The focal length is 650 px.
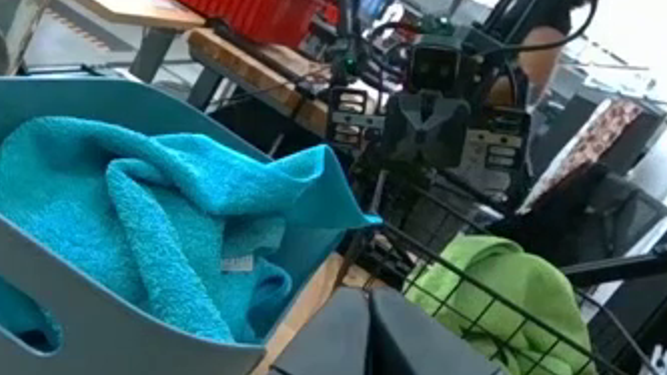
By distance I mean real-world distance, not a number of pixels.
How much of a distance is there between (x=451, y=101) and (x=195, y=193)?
302 mm

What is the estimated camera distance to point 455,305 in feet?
1.745

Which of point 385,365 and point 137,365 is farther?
point 137,365

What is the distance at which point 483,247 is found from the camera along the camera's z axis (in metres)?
0.549

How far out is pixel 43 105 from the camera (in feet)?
1.195

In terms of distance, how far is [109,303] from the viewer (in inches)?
8.41

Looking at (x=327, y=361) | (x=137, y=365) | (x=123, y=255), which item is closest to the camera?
(x=327, y=361)

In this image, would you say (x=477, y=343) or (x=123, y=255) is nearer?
(x=123, y=255)

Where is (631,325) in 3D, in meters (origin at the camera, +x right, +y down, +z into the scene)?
(0.357, 0.166, 0.782)

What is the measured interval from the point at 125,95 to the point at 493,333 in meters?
0.341

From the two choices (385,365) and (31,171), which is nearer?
(385,365)

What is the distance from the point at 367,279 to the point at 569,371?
0.837 feet

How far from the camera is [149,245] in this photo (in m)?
0.297

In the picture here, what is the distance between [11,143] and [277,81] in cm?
145.9

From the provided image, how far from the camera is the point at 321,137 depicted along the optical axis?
1.803m

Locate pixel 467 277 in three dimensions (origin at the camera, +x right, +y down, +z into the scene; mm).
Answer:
(107, 73, 524)

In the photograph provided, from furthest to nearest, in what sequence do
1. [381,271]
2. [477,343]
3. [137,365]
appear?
[381,271]
[477,343]
[137,365]

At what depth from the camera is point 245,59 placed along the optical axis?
5.833ft

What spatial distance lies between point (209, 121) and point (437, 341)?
41.5 cm

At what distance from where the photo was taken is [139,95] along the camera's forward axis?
1.512ft

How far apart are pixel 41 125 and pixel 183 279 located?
0.423ft

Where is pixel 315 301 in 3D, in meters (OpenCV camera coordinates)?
(-0.018, 0.108, 0.612)

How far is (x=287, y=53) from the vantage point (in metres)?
2.222
